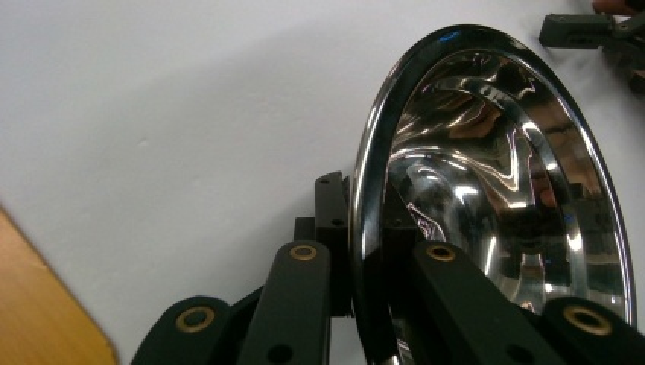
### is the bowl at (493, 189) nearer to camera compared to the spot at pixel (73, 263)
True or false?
False

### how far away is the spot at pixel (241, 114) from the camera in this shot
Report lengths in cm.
15.0

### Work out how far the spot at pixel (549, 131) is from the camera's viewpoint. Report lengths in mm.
151

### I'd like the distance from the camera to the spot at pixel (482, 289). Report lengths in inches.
2.4

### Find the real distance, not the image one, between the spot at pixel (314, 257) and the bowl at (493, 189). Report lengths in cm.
12.6

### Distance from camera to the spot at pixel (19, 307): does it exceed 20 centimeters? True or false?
False

